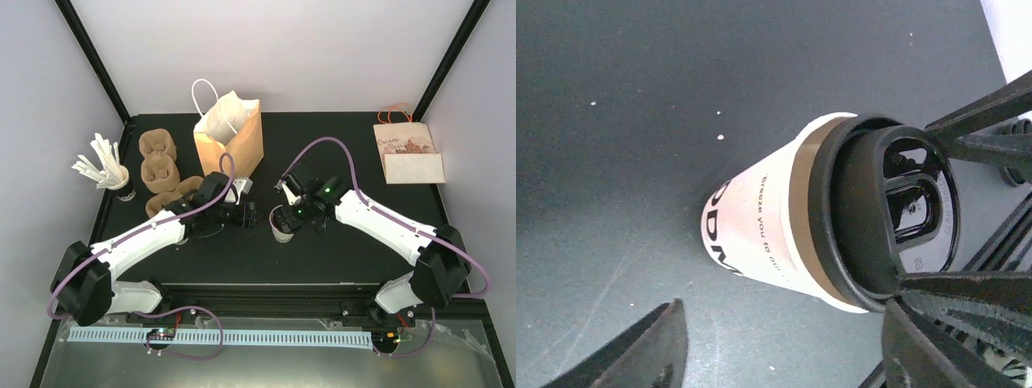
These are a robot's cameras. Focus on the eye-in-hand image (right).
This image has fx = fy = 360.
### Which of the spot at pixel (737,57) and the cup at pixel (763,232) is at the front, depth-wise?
The cup at pixel (763,232)

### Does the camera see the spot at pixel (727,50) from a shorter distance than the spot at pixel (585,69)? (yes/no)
No

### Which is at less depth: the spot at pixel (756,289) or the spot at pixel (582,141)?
The spot at pixel (582,141)

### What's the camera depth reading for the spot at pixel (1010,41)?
56.6 cm

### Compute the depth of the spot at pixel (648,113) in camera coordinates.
22.5 cm

